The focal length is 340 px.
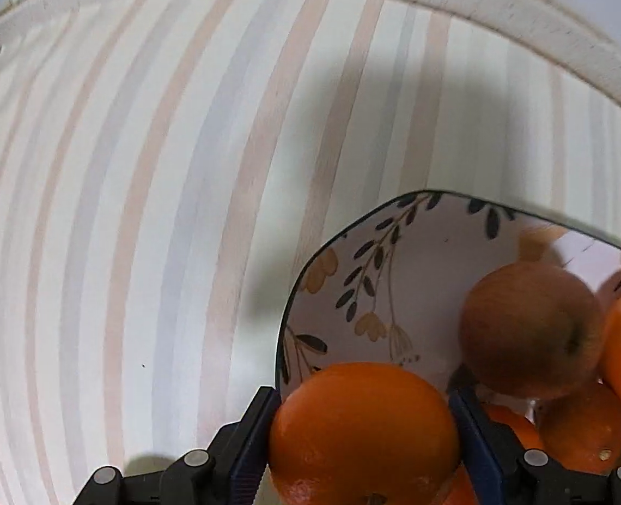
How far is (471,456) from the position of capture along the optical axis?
0.249ft

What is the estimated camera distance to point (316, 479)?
0.248 ft

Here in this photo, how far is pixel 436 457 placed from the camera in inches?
2.99

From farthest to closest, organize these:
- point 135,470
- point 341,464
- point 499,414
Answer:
point 135,470 > point 499,414 > point 341,464

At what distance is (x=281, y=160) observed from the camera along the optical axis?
16.9cm

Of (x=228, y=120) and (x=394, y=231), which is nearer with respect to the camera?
(x=394, y=231)

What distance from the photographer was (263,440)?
0.091 meters

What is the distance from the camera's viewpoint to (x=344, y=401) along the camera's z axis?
0.085 m

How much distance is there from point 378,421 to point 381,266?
0.082m

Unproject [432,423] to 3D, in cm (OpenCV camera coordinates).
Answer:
(3.4, 4.9, 8.2)

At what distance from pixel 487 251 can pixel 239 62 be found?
175 millimetres

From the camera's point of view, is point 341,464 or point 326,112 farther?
point 326,112

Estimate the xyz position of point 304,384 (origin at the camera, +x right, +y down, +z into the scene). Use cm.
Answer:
(-0.2, 4.0, 9.7)

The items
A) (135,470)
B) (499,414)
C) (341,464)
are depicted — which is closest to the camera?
(341,464)

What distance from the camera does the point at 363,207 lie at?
0.166 m

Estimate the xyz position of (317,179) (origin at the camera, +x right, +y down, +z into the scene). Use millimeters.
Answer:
(3, -37, 168)

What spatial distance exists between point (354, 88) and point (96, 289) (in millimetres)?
183

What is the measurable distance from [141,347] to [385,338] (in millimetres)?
130

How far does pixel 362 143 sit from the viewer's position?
16.9cm

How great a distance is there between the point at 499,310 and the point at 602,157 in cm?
18.1

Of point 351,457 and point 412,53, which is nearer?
point 351,457

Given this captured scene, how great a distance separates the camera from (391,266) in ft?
0.496

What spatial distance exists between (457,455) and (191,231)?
0.507ft
